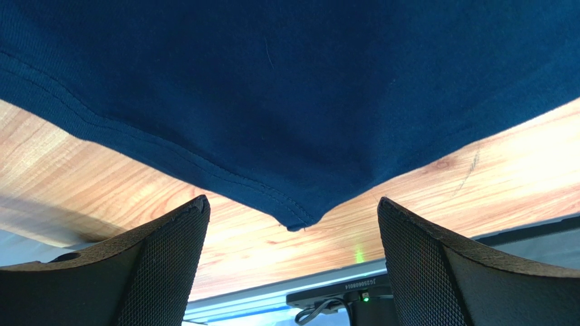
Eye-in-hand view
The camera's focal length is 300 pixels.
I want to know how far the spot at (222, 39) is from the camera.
~9.2 cm
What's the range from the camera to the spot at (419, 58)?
~10.0 cm
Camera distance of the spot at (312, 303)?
~35.1 cm
